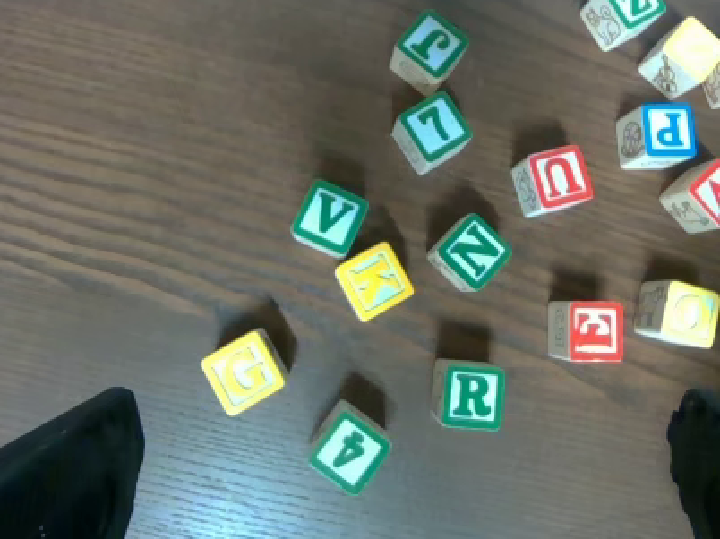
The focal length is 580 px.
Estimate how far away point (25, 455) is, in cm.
7.0
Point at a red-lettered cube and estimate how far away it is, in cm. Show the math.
Location: (550, 174)
Edges: (517, 190), (586, 170)
Size in the image = sqrt((586 - 517)**2 + (190 - 170)**2) = 72 px
Actual size ~ 3.8 cm
Distance from the camera = focal length * actual size / size in the image = 580 * 3.8 / 72 = 30.6 cm
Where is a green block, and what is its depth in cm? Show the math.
Location: (332, 215)
Edges: (316, 247), (343, 188)
Size in the image = sqrt((343 - 316)**2 + (247 - 188)**2) = 65 px
Actual size ~ 3.2 cm
Distance from the camera = focal length * actual size / size in the image = 580 * 3.2 / 65 = 28.6 cm
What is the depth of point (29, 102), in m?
0.308
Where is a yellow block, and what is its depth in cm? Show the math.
Location: (371, 276)
Edges: (360, 255), (389, 309)
Size in the image = sqrt((389 - 360)**2 + (309 - 255)**2) = 61 px
Actual size ~ 3.0 cm
Distance from the camera = focal length * actual size / size in the image = 580 * 3.0 / 61 = 28.5 cm
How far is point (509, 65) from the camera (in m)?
0.345
